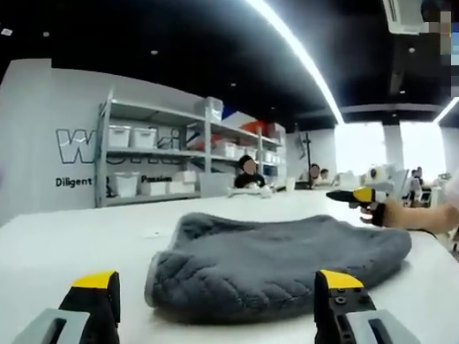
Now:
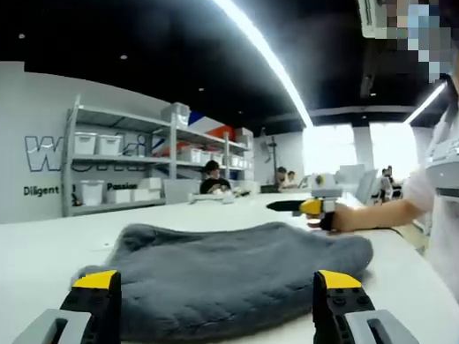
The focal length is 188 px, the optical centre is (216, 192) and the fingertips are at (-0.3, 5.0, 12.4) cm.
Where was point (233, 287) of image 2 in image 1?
[287, 274]
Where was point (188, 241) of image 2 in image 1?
[243, 230]
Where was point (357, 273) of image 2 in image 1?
[395, 264]
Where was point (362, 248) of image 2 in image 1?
[402, 241]
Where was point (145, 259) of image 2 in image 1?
[205, 247]
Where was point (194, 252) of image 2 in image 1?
[250, 241]
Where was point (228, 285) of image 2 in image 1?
[282, 272]
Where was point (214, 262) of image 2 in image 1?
[269, 250]
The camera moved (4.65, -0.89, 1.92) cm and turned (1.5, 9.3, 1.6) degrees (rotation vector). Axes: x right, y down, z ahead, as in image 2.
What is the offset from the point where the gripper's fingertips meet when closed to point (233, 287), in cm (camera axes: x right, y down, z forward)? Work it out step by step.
Match in image 1: (287, 274)
Lens distortion: too large to triangulate
Depth by eye ≈ 15.7 cm
Right of the camera ≈ 1.6 cm
Down from the camera ≈ 8.9 cm
Offset = (right, down, depth) - fingertips = (1.6, 8.9, 15.7) - (-0.3, 5.0, 12.4) = (1.9, 3.9, 3.3) cm
Would closing now pinch that exact spot? no
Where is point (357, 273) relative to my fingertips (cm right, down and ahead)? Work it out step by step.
Match in image 1: (395, 264)
Lens distortion: too large to triangulate
Depth by eye ≈ 16.0 cm
Right of the camera ≈ 16.8 cm
Down from the camera ≈ 9.7 cm
Offset = (right, down, depth) - fingertips = (16.8, 9.7, 16.0) - (-0.3, 5.0, 12.4) = (17.1, 4.7, 3.6) cm
Would closing now pinch that exact spot? no
